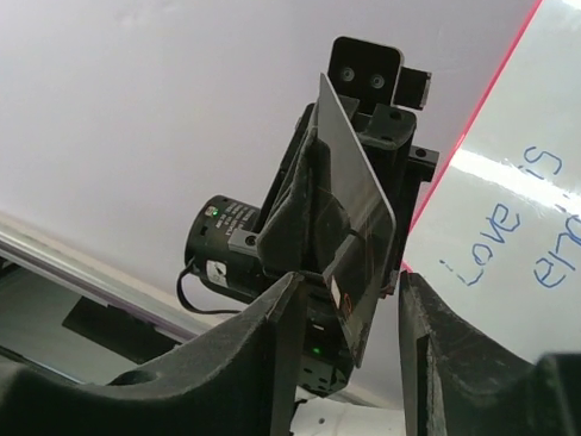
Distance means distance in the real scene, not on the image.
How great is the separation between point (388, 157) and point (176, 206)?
1.970 ft

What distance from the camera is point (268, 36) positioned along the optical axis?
26.67 inches

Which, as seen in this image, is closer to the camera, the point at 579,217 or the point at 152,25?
the point at 579,217

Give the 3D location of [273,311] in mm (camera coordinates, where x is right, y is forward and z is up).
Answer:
(-3, 111, -20)

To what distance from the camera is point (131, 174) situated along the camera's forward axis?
2.631ft

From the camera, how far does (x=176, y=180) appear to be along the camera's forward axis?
0.785m

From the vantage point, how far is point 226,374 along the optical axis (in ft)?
0.253

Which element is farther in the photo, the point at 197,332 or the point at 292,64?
the point at 197,332

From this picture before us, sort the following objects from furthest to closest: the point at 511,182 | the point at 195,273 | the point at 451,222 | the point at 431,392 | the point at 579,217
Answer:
the point at 451,222
the point at 511,182
the point at 579,217
the point at 195,273
the point at 431,392

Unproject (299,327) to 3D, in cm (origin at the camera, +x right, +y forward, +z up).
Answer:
(0.3, 14.4, -3.0)

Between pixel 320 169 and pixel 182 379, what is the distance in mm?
104

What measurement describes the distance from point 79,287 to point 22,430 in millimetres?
870

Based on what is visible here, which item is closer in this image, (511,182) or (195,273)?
(195,273)

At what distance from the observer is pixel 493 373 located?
0.070m

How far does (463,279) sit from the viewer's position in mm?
642

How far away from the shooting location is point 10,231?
34.46 inches

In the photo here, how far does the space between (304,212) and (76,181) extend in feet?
2.353

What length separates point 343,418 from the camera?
525mm

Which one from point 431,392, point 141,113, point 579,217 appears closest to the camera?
point 431,392

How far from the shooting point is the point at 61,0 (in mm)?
742

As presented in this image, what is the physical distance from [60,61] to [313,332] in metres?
0.615

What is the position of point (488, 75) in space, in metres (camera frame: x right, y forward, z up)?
(0.246, 0.613, 0.178)

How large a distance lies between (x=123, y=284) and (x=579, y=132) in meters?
0.685
